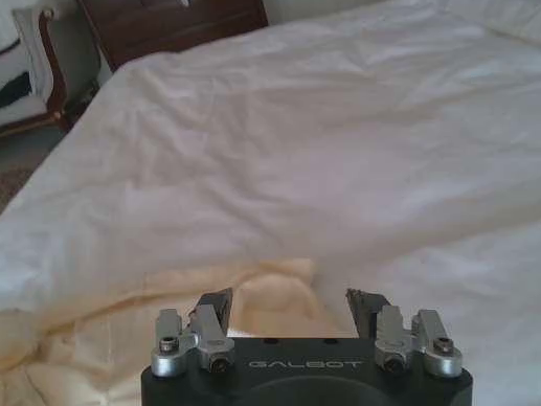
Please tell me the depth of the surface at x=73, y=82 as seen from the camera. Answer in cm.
I'd say 283.4 cm.
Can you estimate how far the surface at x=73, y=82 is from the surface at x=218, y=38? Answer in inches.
Around 41.2 in, point to point.
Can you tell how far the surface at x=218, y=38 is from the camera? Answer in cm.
Looks like 283.6 cm.
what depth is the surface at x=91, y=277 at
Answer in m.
I'd estimate 0.531 m.
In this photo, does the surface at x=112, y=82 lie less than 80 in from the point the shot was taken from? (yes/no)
yes
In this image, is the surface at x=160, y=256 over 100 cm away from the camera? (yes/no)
no
